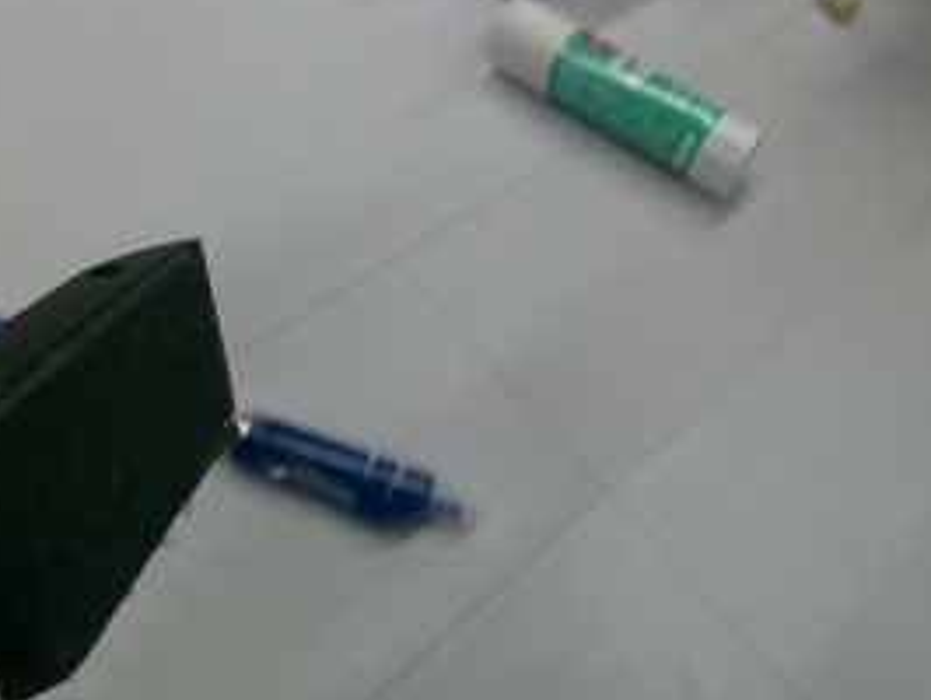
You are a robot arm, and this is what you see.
What's farther from the viewpoint: the blue pen located at 358,477 or the glue stick located at 565,61?
(A) the glue stick
(B) the blue pen
(A)
How wide must the gripper open to fit around the glue stick located at 565,61?
(A) 2 centimeters
(B) 5 centimeters
(C) 1 centimeter
(D) 10 centimeters
(A)
Longest side of the glue stick located at 565,61 — how long?
(A) 3 centimeters
(B) 10 centimeters
(C) 1 centimeter
(D) 5 centimeters
(B)
